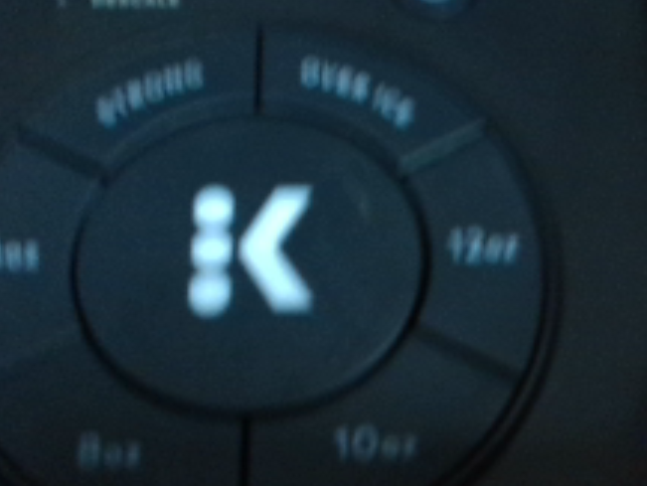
Operator: Depth to the spot at pixel (126, 213), please.
[a] 0.057 meters [b] 0.106 meters
Robot: b
Operator: Depth to the spot at pixel (627, 96), please.
[a] 0.052 meters [b] 0.035 meters [c] 0.114 meters [d] 0.077 meters
Robot: c
Operator: Depth to the spot at pixel (240, 326), please.
[a] 0.209 meters [b] 0.145 meters [c] 0.101 meters [d] 0.070 meters
Robot: c
Operator: Depth to the spot at pixel (159, 460), please.
[a] 0.096 meters [b] 0.160 meters [c] 0.269 meters [d] 0.057 meters
Robot: a
Operator: Depth to the spot at pixel (487, 7), please.
[a] 0.055 meters [b] 0.120 meters [c] 0.260 meters
Robot: b
Operator: Depth to the spot at pixel (192, 448), please.
[a] 0.349 meters [b] 0.096 meters [c] 0.050 meters [d] 0.183 meters
Robot: b
Operator: depth of the spot at pixel (353, 120)
[a] 0.526 meters [b] 0.313 meters [c] 0.111 meters [d] 0.187 meters
Robot: c
Operator: What's the 3D distance the spot at pixel (487, 7) to the spot at pixel (126, 213)?
[a] 0.054 meters [b] 0.108 meters [c] 0.027 meters
Robot: a
